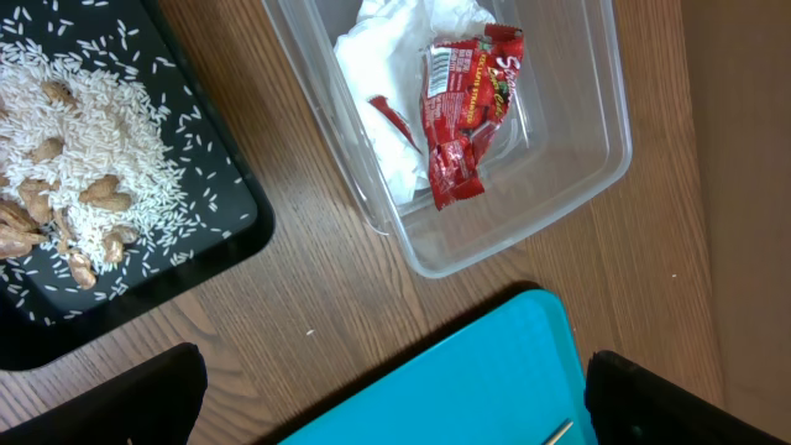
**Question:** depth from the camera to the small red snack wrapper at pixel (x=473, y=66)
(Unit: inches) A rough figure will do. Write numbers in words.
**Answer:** eleven inches

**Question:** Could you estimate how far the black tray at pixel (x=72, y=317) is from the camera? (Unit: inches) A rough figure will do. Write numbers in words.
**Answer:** eleven inches

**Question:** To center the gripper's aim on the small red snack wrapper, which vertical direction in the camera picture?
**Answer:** up

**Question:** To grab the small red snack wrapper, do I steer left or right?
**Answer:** right

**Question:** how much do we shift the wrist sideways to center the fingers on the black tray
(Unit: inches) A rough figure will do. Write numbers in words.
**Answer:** nine inches left

